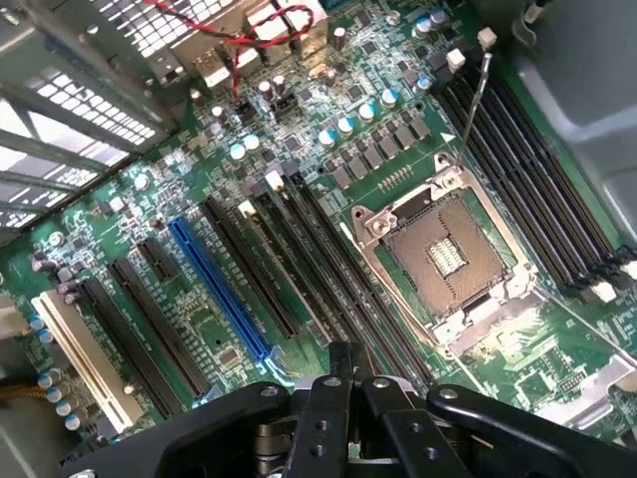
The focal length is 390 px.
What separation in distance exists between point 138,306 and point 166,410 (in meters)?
0.059

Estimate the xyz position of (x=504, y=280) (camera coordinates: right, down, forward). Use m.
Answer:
(0.105, 0.021, 0.220)

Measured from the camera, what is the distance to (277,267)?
22.2 centimetres

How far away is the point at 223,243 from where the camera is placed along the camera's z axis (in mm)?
212

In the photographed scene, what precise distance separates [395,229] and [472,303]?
60 mm

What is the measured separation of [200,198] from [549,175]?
0.653 feet

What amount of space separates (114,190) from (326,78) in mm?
137

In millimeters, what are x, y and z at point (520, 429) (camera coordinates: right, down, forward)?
(45, 42, 87)

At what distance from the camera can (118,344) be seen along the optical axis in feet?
0.700

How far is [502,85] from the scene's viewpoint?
8.63 inches

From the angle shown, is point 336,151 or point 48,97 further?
point 336,151

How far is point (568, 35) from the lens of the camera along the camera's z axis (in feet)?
0.599

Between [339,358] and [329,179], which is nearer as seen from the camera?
[339,358]

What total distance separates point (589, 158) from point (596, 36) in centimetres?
6.6

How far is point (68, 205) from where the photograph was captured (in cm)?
22.2

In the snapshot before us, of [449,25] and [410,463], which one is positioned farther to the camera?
[449,25]

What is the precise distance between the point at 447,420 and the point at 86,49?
0.169 meters

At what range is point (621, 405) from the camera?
22.4 centimetres

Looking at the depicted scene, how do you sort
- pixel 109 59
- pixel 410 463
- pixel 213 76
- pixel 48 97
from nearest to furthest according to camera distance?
pixel 410 463 < pixel 48 97 < pixel 109 59 < pixel 213 76

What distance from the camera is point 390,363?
219mm

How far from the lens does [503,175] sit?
220 mm

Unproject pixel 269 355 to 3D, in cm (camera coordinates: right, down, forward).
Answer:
(-2.6, 6.0, 21.2)

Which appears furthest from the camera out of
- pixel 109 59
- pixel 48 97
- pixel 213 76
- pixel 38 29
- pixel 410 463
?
pixel 213 76
